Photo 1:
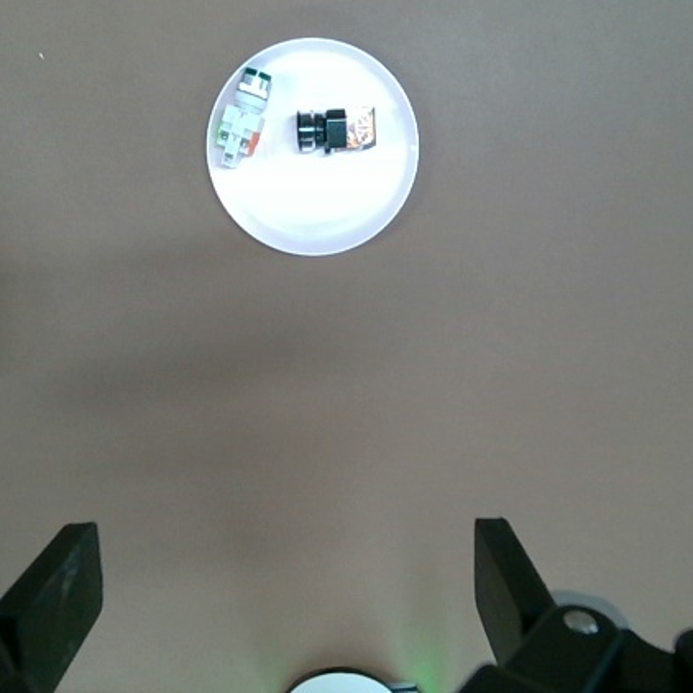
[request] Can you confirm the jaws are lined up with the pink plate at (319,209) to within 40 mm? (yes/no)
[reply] No
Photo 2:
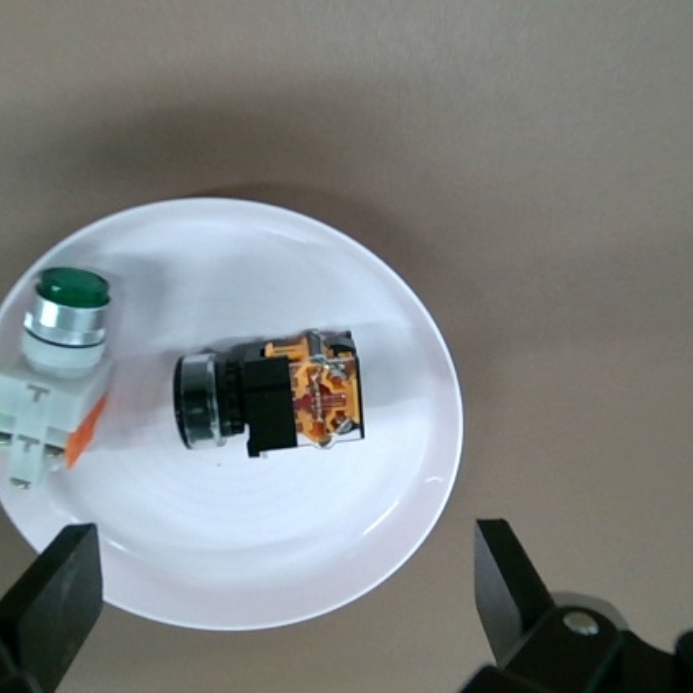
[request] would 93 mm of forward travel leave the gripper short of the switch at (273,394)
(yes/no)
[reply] No
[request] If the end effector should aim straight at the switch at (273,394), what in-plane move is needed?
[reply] 8 mm to the left, 18 mm up
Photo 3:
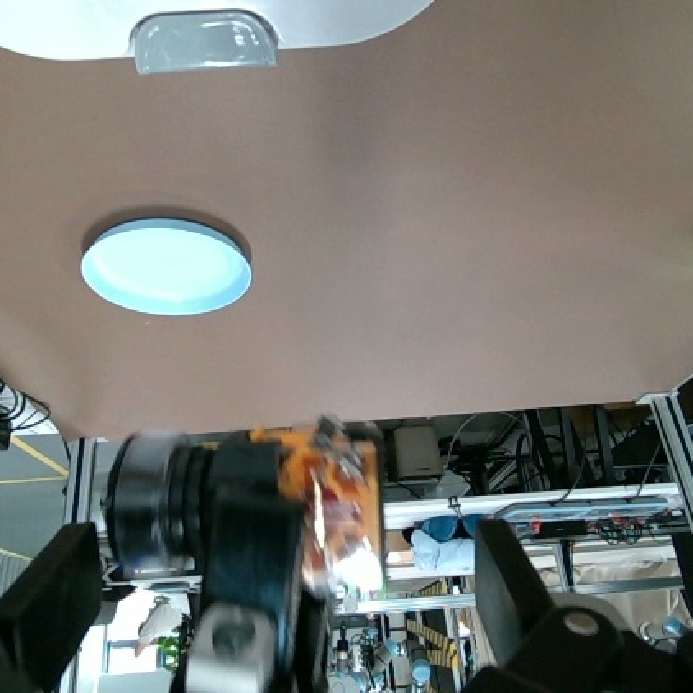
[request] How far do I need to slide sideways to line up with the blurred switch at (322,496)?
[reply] 9 mm to the right
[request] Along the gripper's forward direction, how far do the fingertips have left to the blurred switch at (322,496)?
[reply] 99 mm
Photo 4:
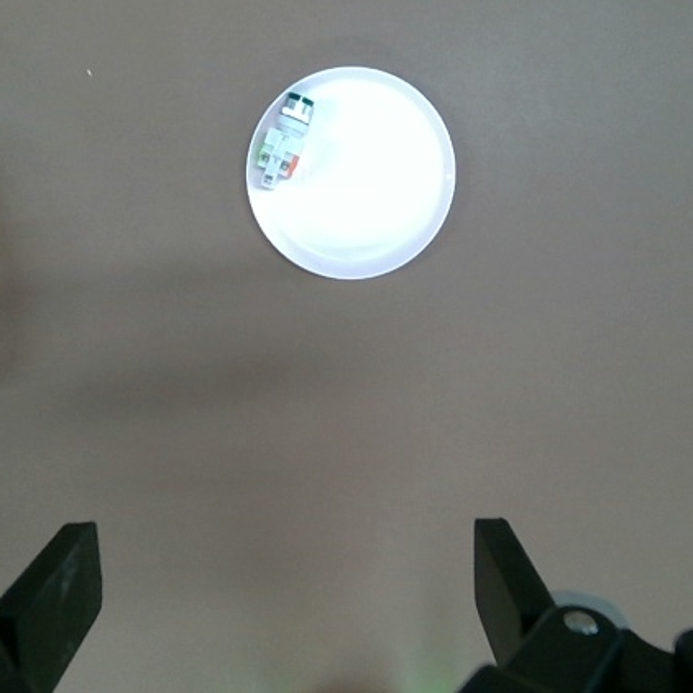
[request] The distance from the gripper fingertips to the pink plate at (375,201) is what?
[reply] 447 mm
